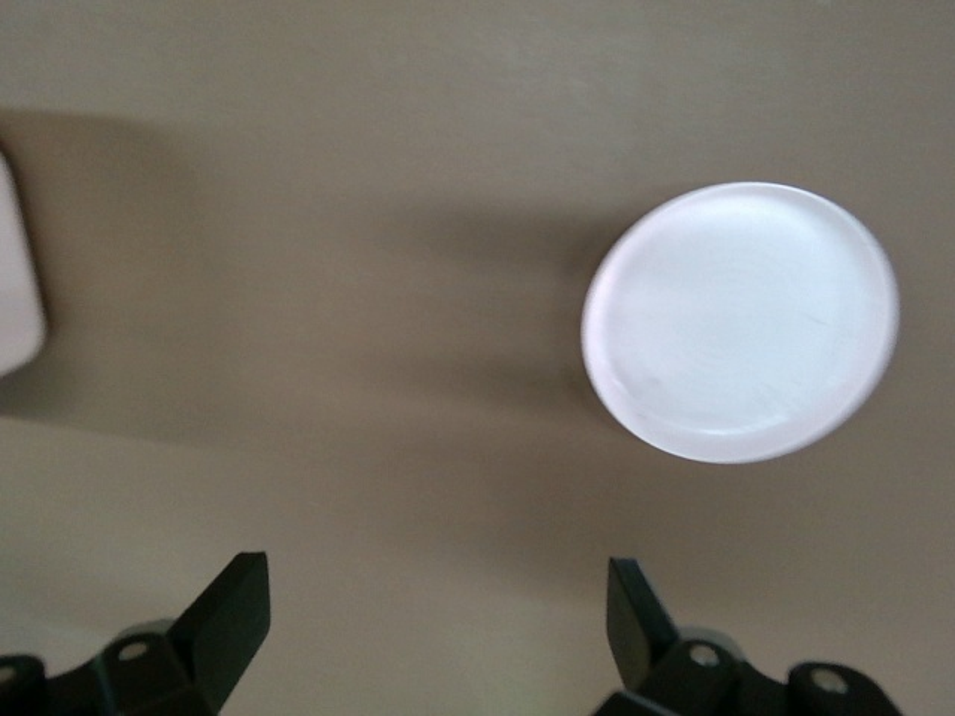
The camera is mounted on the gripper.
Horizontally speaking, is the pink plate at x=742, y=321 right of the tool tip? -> Yep
